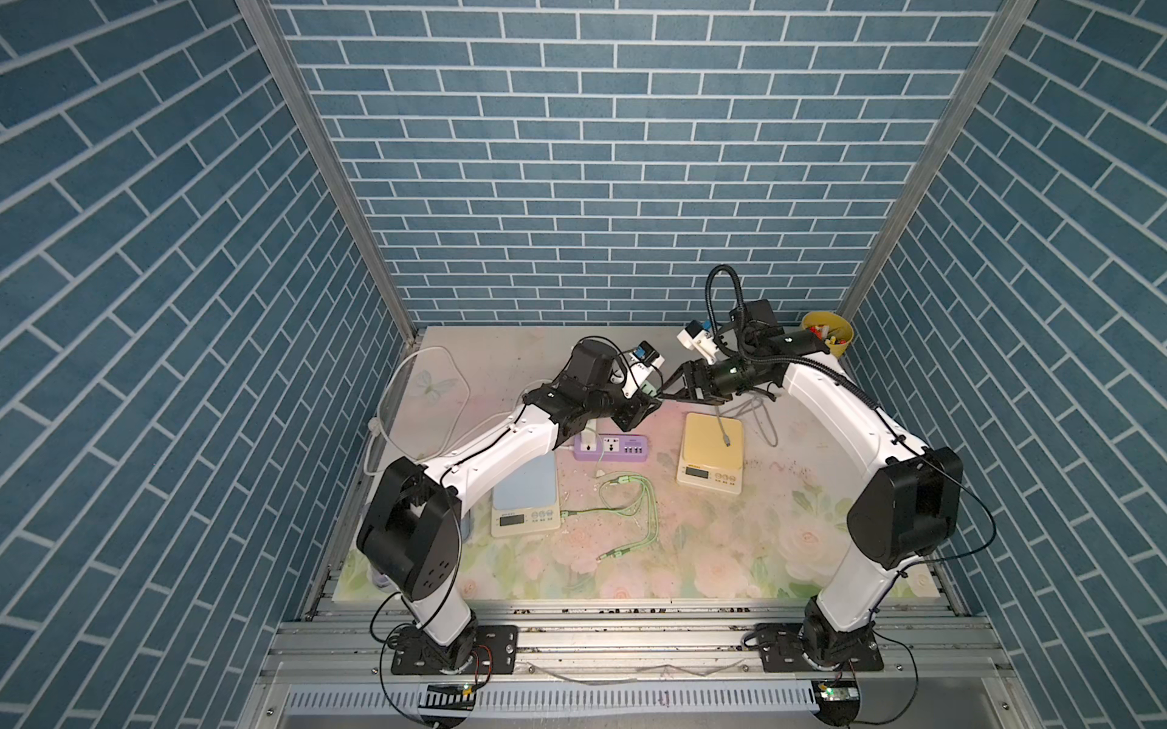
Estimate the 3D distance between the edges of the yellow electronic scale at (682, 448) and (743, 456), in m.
0.132
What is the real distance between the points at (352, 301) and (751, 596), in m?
1.028
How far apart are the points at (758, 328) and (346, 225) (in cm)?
89.1
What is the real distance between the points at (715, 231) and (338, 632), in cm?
108.7
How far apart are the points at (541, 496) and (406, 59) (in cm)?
83.2
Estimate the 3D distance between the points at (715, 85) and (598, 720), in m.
1.081
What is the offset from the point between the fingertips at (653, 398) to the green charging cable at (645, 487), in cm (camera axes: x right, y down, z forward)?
-0.8, 19.1, 9.6
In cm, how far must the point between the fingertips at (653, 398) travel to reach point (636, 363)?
13.4
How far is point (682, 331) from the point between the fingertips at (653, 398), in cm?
13.6
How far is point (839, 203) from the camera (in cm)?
98.4
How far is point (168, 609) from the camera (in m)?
0.572
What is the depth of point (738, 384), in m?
0.724
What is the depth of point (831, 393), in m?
0.556
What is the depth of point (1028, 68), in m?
0.709
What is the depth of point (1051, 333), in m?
0.668
